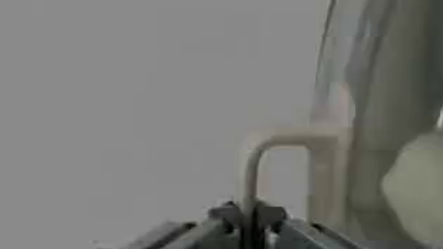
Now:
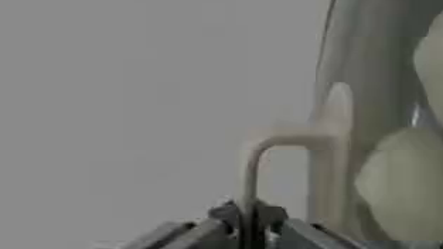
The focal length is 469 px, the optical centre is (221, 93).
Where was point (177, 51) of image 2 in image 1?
[199, 51]
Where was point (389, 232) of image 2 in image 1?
[413, 234]
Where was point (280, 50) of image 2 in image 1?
[302, 51]
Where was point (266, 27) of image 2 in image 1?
[288, 28]
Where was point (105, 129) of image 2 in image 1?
[125, 127]
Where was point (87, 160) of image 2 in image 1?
[106, 157]
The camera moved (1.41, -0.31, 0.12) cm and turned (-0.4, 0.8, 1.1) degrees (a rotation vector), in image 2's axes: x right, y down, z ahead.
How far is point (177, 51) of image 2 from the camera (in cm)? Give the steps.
Same point in image 1: (199, 51)
Lens distortion: small
Without the rotation = (199, 51) rotated by (0.4, -0.8, -1.1) degrees = (192, 48)
Parallax in x = 192 - 177 = 15 px
Pixels from centre = 192 - 221 = -29 px
Depth = (focal length * move right - pixels from centre * move ahead) / parallax = (469 * 1.41 - (-29) * 0.12) / 15 = (661.29 - (-3.48)) / 15 = 664.77 / 15 = 44.3 cm
